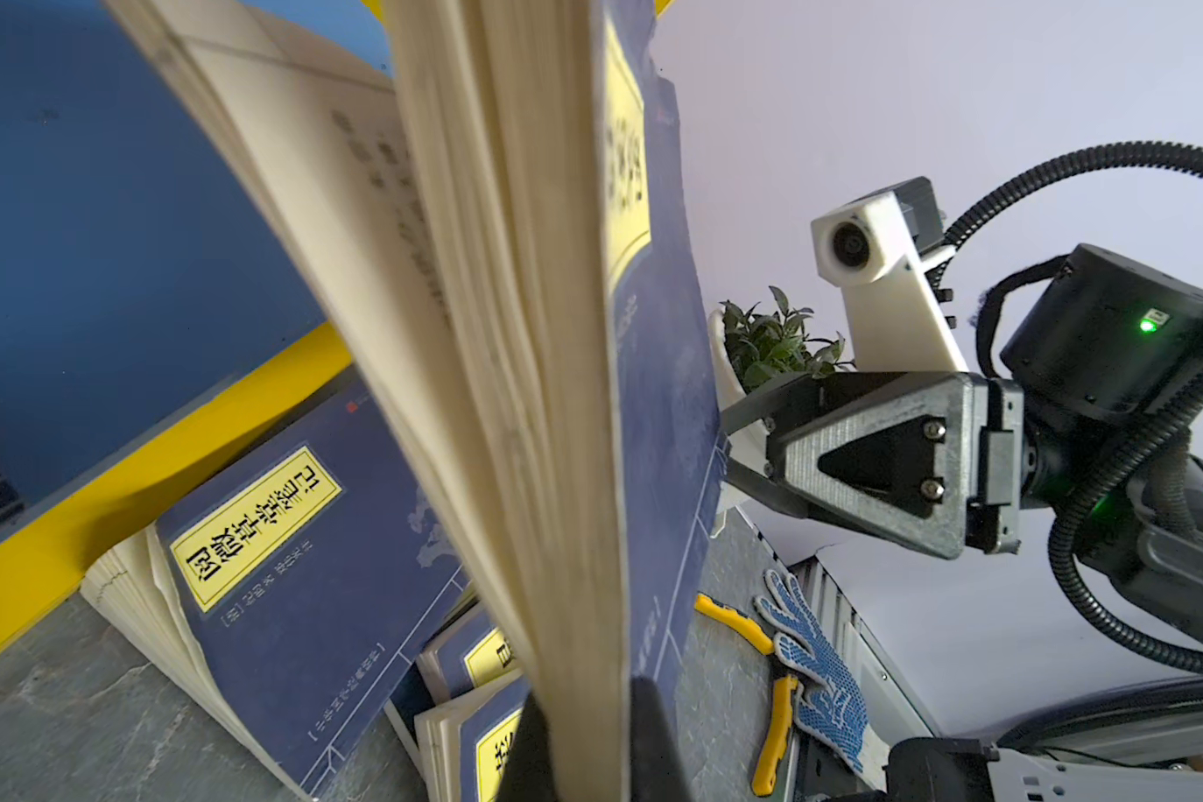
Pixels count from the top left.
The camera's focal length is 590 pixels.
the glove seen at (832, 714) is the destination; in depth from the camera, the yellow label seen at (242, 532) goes farther
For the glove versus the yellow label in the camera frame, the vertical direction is down.
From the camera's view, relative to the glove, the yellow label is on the left.
